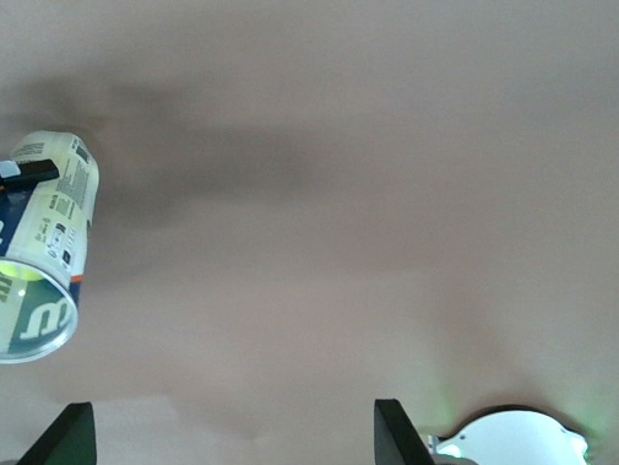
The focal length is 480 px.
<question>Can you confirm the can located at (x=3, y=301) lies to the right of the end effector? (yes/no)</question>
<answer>no</answer>
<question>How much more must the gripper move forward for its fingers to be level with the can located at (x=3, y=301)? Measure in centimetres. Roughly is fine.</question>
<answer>17cm</answer>
